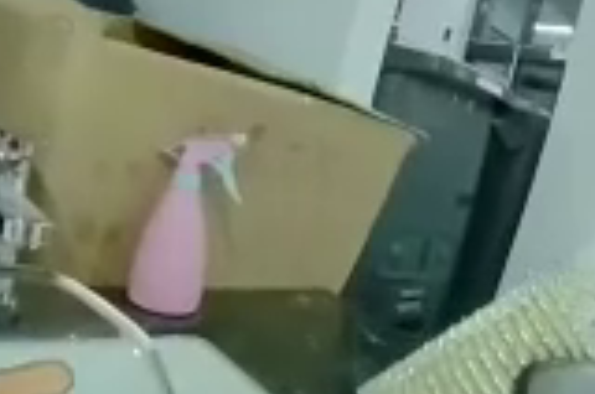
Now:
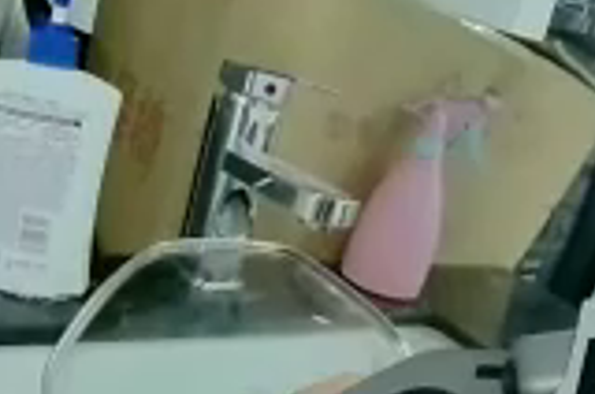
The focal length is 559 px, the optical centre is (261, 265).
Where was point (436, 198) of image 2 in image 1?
[199, 228]
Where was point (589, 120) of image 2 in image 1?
[387, 149]
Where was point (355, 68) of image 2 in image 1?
[110, 121]
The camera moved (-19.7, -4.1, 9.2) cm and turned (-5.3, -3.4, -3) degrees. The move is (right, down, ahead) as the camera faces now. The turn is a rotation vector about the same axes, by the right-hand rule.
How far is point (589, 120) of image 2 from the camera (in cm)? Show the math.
In image 1: (387, 149)
Lens distortion: too large to triangulate
Depth ≈ 65.7 cm
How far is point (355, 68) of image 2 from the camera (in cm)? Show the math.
In image 1: (110, 121)
Lens distortion: too large to triangulate
Depth ≈ 46.9 cm
